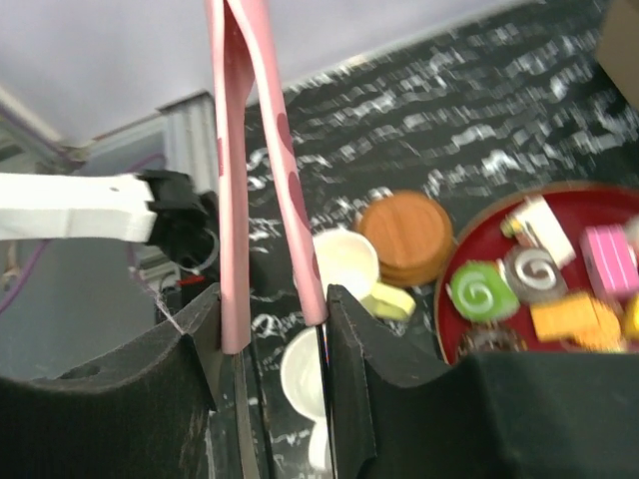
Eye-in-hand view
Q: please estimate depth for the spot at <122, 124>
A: approximately 76 centimeters
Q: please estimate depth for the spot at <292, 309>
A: approximately 53 centimeters
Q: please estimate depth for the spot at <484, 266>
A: approximately 46 centimeters
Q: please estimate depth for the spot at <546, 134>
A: approximately 56 centimeters
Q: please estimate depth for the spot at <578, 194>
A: approximately 50 centimeters
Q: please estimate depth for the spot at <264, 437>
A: approximately 48 centimeters
